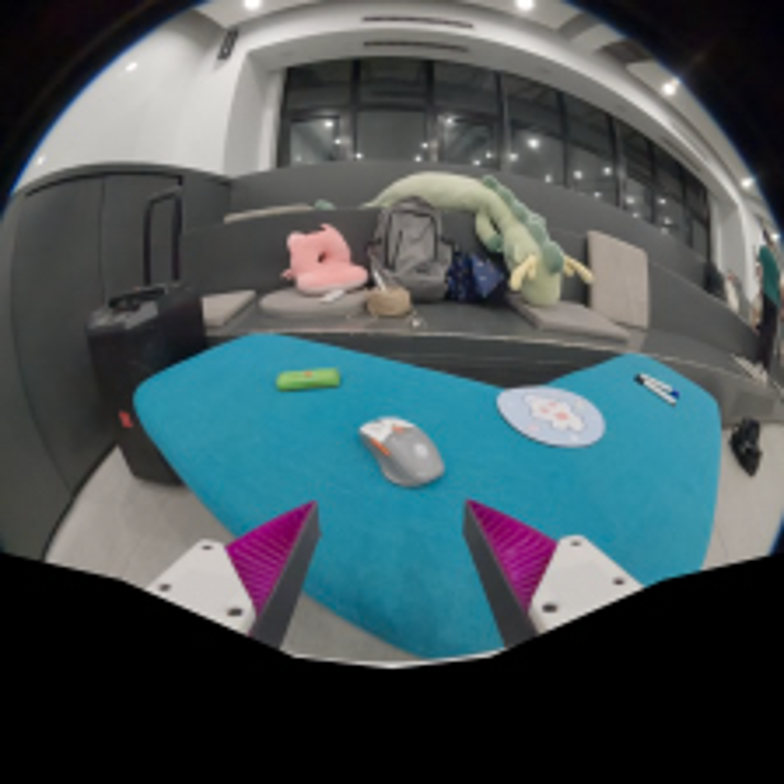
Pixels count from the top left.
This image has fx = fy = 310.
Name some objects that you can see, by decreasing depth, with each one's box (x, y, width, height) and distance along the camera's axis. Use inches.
- gray cushion: [588, 231, 63, 98], 47.2 in
- pink plush pillow: [284, 224, 84, 70], 46.5 in
- gray backpack: [368, 196, 87, 105], 43.6 in
- green dragon plush toy: [364, 172, 228, 132], 41.7 in
- gray cushion: [259, 287, 109, 31], 40.0 in
- gray cushion: [508, 294, 122, 49], 39.4 in
- beige pouch: [368, 287, 45, 31], 38.4 in
- gray cushion: [203, 290, 53, 36], 38.0 in
- round white mouse pad: [497, 385, 109, 63], 17.7 in
- gray computer mouse: [360, 416, 84, 70], 13.5 in

